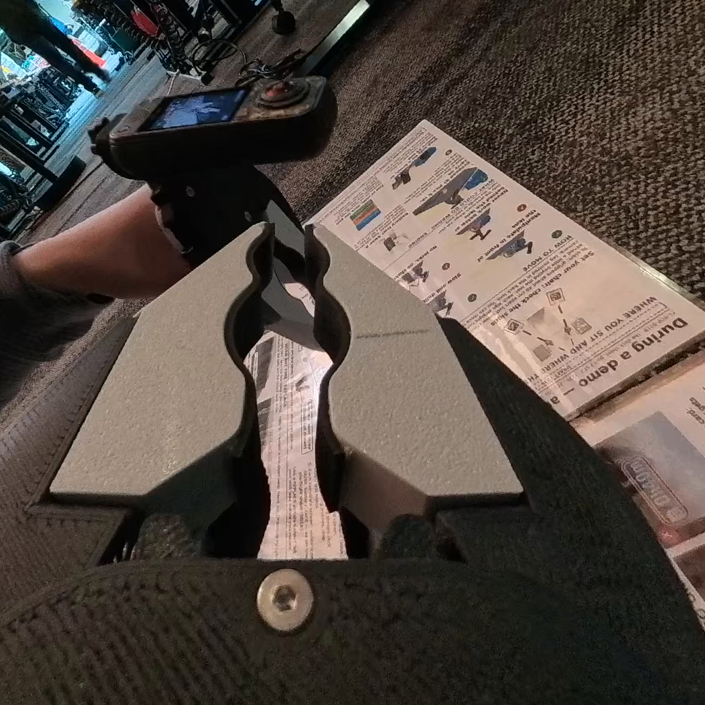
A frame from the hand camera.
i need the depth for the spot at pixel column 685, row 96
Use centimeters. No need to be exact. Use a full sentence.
The range from the camera to the spot at pixel column 685, row 96 is 41 cm.
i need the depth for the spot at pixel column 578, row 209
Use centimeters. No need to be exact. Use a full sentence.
The range from the camera to the spot at pixel column 578, row 209 is 42 cm.
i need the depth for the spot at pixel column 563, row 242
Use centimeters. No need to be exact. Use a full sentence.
The range from the camera to the spot at pixel column 563, row 242 is 42 cm.
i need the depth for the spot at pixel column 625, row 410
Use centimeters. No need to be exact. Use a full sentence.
The range from the camera to the spot at pixel column 625, row 410 is 34 cm.
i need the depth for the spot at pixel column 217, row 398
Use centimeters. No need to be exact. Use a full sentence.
The range from the camera to the spot at pixel column 217, row 398 is 8 cm.
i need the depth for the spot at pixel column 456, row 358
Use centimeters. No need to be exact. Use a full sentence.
The range from the camera to the spot at pixel column 456, row 358 is 9 cm.
